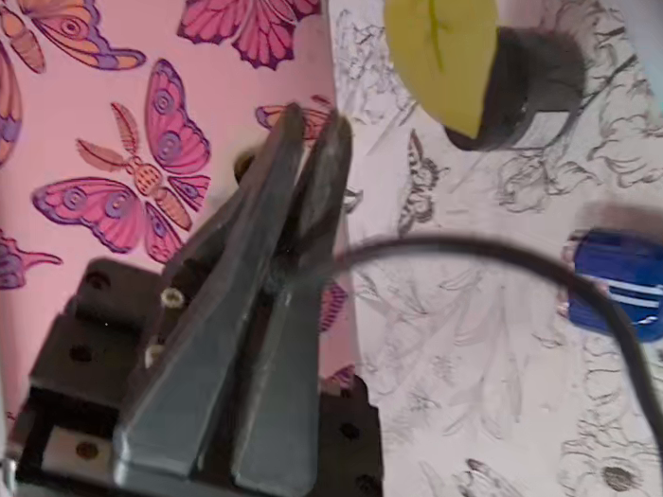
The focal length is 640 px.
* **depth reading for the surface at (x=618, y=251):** 37.4 centimetres
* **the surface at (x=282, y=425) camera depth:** 14.8 centimetres
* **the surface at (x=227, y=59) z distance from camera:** 78.9 centimetres
